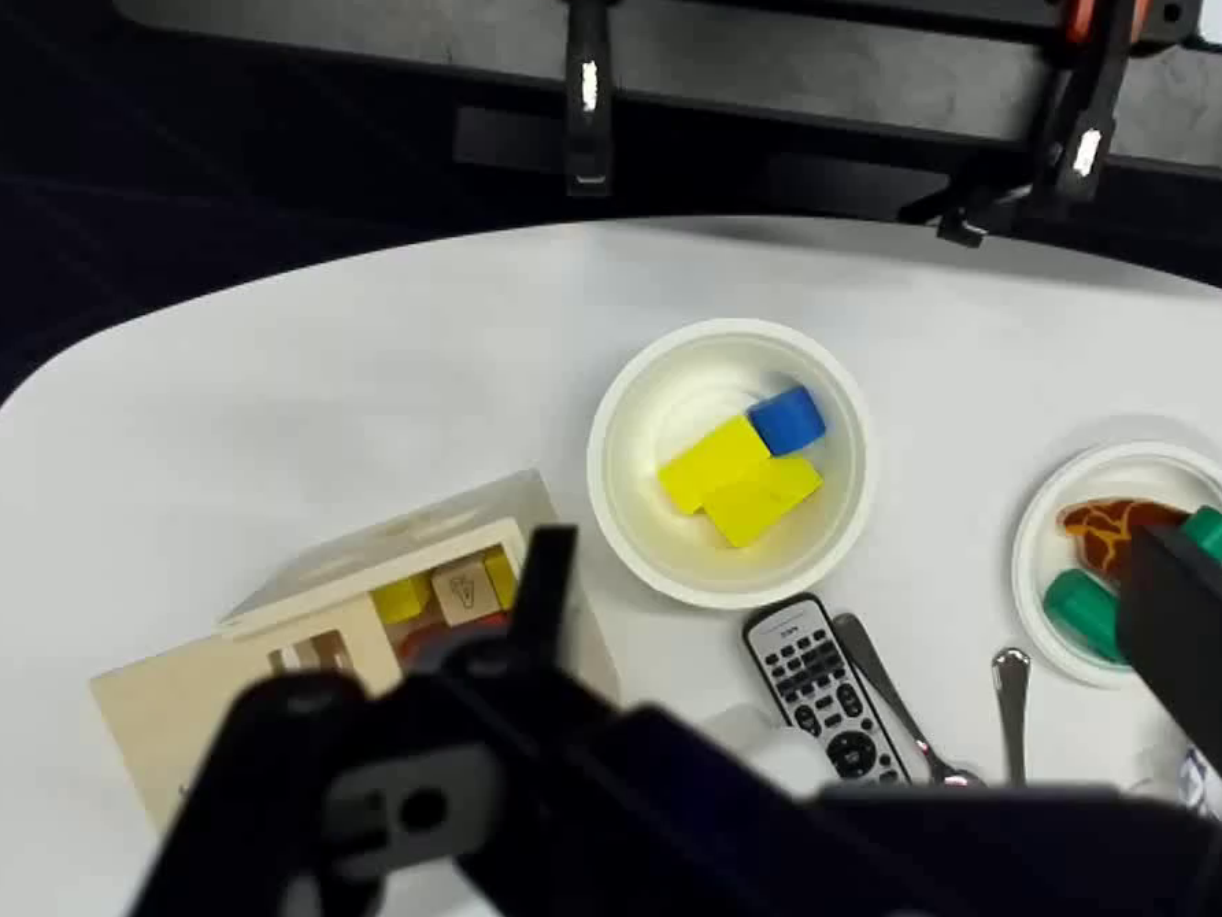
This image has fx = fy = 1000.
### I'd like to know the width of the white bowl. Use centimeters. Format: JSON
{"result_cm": 14.9}

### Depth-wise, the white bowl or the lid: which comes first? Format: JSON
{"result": "lid"}

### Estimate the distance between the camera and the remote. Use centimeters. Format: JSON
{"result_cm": 57.9}

